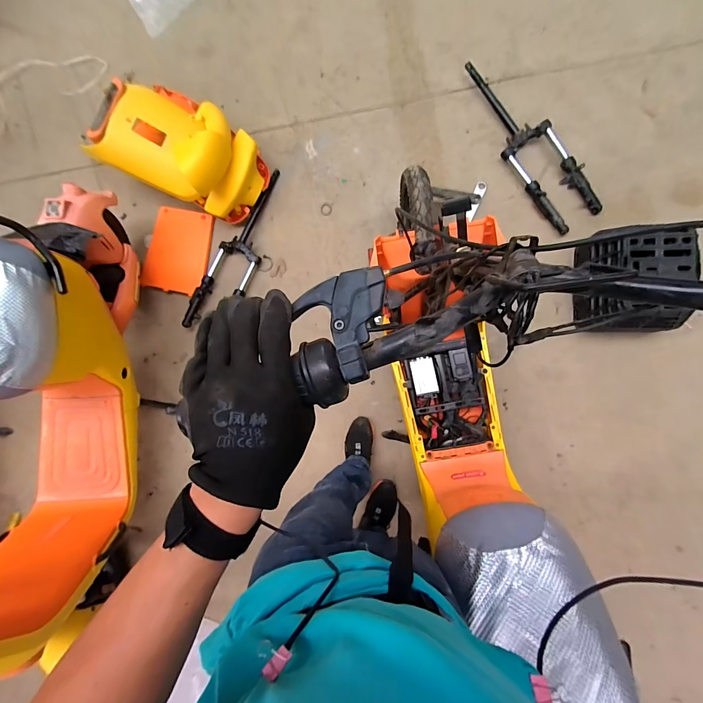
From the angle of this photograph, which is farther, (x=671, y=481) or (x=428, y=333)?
(x=671, y=481)

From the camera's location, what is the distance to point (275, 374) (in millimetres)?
244

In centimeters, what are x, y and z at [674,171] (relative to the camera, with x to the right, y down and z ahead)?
(113.7, -63.4, 120.4)

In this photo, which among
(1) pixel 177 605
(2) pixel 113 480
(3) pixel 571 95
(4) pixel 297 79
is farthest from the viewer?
(4) pixel 297 79

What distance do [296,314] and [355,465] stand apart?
933mm

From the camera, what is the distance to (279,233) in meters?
1.313

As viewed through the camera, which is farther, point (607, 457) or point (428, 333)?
point (607, 457)

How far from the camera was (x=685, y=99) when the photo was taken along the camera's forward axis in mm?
1256

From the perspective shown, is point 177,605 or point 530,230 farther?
point 530,230

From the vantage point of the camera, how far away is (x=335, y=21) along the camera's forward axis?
1.347m

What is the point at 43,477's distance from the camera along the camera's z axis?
3.545 feet

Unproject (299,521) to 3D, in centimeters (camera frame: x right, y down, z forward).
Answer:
(-9.0, 29.1, 58.7)

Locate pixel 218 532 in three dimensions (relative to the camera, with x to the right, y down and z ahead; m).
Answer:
(-0.094, 0.128, 0.242)

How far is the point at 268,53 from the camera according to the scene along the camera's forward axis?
1383 millimetres

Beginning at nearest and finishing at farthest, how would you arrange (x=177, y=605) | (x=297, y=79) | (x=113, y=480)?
(x=177, y=605), (x=113, y=480), (x=297, y=79)

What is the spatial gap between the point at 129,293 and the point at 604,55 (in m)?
1.856

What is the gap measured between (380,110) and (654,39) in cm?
97.1

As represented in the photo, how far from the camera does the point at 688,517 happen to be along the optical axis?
1.123m

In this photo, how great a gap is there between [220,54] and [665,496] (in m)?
2.351

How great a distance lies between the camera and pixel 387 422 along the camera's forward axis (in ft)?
4.085

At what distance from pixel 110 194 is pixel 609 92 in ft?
5.814

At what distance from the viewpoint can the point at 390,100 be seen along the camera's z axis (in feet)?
4.326

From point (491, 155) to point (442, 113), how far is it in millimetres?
253
